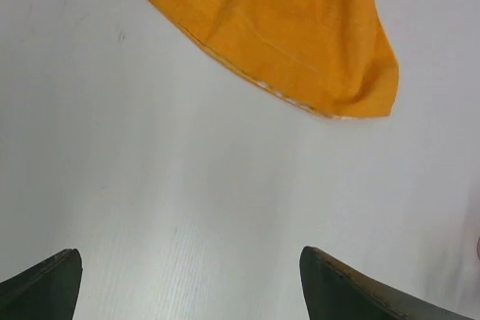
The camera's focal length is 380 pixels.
### How far does the arm still need to advance before the fingertips are even with the cloth at x=302, y=34? In metres, please. Round it.
0.36

### Should the TCP slide left or right to align with the cloth at x=302, y=34?
right

